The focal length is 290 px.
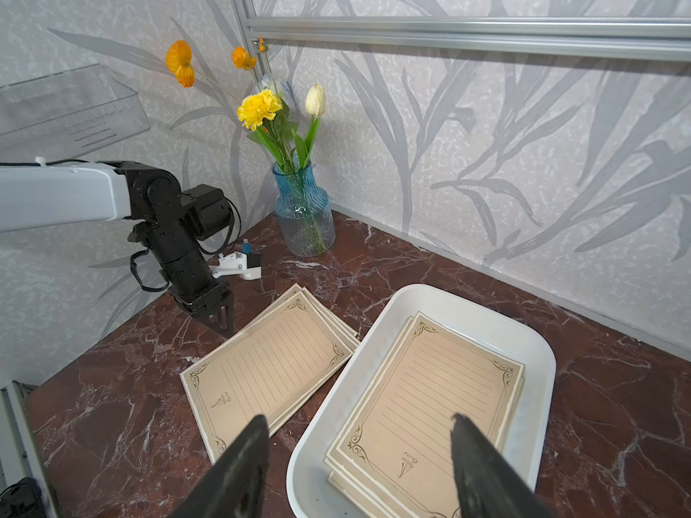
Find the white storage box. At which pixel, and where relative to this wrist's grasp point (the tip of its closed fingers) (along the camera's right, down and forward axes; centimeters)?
(540, 354), offset (27.9, 7.8, 31.5)

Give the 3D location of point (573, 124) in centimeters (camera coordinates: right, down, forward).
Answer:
(32.2, -17.6, 39.7)

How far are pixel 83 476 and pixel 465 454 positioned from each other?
0.62m

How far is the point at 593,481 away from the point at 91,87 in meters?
0.93

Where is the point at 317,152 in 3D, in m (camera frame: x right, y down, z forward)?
(-0.072, -0.260, 0.772)

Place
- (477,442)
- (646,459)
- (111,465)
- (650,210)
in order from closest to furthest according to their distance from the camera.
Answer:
(477,442) → (646,459) → (650,210) → (111,465)

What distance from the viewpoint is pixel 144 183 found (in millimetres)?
360

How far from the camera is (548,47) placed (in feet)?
1.14

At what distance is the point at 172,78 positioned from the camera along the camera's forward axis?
0.60 meters

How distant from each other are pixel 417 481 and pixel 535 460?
0.481 ft

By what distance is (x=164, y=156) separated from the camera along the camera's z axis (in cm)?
64.1

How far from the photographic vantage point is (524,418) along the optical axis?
39.2 cm

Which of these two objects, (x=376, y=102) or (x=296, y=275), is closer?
(x=376, y=102)

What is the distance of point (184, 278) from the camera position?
0.43 metres

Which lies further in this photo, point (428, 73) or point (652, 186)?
point (428, 73)

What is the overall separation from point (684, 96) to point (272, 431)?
0.66 meters

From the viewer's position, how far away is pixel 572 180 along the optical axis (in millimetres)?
436

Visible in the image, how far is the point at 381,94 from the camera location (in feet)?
1.84
